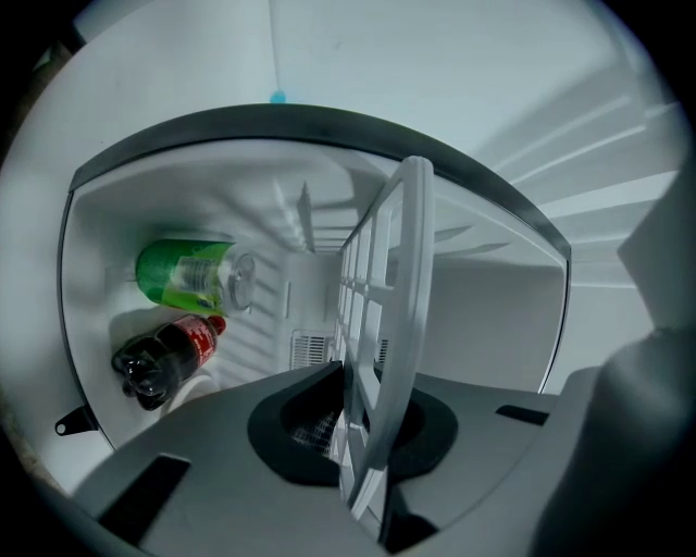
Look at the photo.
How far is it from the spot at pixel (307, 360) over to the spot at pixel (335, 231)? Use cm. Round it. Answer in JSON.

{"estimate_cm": 22}

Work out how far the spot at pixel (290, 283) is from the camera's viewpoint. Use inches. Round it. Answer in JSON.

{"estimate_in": 10}

